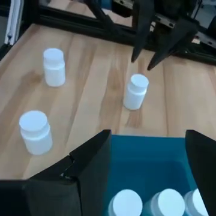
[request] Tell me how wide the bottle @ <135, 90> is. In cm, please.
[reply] 3.9cm
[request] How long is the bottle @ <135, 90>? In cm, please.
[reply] 7.6cm
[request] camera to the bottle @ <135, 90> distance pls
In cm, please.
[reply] 37.5cm
